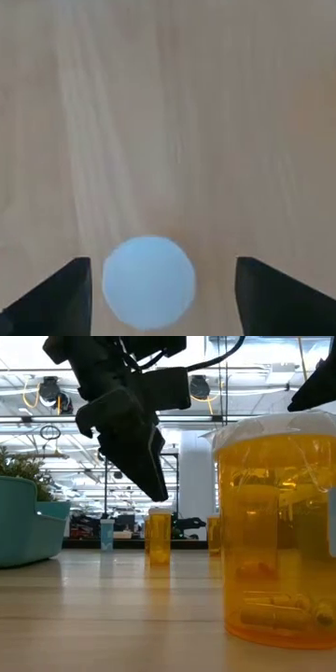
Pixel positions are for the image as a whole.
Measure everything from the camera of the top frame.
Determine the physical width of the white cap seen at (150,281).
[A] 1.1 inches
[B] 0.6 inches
[A]
